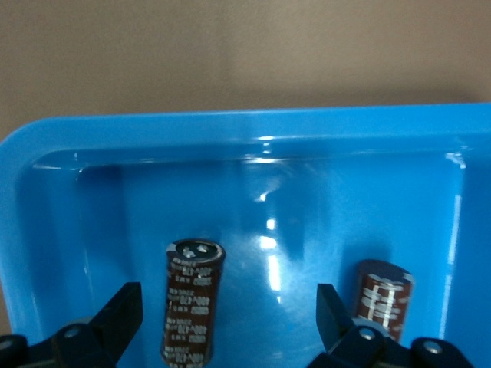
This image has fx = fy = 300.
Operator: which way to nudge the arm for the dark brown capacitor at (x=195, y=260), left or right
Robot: My answer: left.
